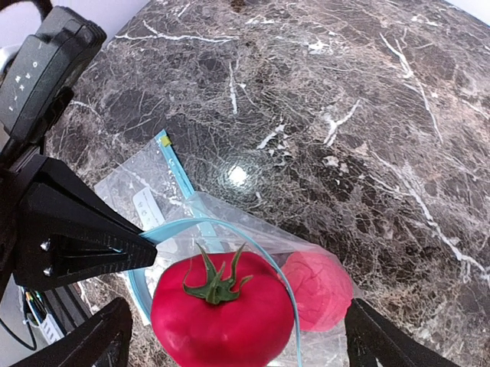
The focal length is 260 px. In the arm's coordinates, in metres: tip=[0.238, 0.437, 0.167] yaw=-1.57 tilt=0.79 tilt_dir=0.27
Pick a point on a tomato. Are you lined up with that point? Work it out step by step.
Tomato: pixel (227, 317)
Going straight down, the gripper lands at: (249, 309)
Error right in the picture ≈ -0.009 m
Error up in the picture ≈ -0.003 m
Picture right, in the arm's axes = (cos(yaw), sin(yaw)) = (cos(-1.57), sin(-1.57)) = (0.001, -1.000)
Picture up, in the arm's axes = (-sin(yaw), cos(yaw)) = (1.000, 0.001)
Move = error right · picture right + error up · picture up = -0.009 · (0.001, -1.000) + (-0.003) · (1.000, 0.001) = (-0.003, 0.009) m
Target = tip + move = (0.238, 0.437) + (-0.003, 0.009) = (0.235, 0.446) m
Distance to move = √((-0.003)² + 0.009²) = 0.009 m
Lined up (within 0.02 m)? 0.009 < 0.02, so yes
